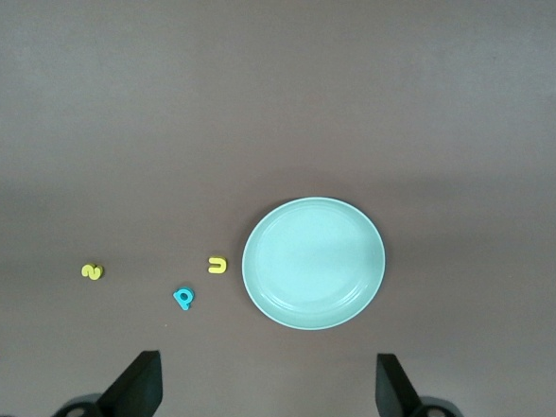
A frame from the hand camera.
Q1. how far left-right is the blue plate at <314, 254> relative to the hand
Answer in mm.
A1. 40 mm to the right, more or less.

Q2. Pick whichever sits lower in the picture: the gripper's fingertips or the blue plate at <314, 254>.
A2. In the picture, the gripper's fingertips appear lower than the blue plate at <314, 254>.

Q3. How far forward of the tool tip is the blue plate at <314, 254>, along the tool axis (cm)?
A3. 35.9 cm along the approach axis.

